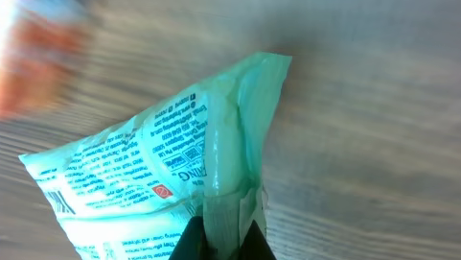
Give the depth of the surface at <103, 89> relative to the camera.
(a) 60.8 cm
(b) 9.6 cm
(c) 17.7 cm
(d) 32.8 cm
(c) 17.7 cm

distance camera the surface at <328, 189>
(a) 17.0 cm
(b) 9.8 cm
(a) 17.0 cm

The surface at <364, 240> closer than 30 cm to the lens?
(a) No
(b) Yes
(b) Yes

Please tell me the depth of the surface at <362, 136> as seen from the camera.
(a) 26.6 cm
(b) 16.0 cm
(b) 16.0 cm

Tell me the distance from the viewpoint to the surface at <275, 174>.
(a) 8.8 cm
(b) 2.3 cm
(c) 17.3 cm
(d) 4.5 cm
(c) 17.3 cm

